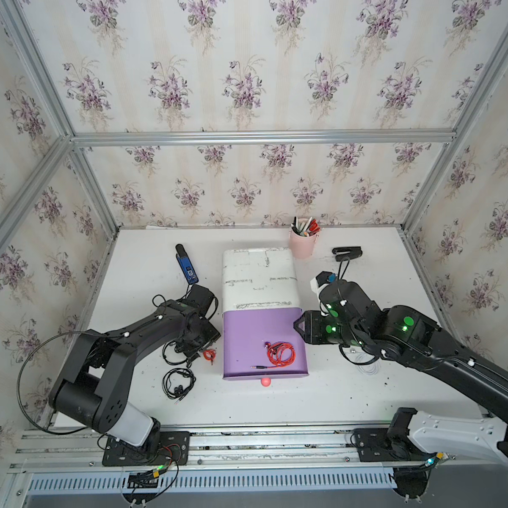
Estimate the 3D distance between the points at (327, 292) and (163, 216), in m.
0.87
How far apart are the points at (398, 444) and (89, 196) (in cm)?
116.8
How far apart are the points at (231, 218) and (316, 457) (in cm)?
84.0
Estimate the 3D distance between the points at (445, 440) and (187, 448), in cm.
55.5
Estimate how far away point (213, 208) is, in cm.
120.9
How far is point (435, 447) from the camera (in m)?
0.59
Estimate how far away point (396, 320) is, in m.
0.48
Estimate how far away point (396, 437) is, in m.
0.66
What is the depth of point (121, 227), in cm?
125.5
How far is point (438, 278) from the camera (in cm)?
110.2
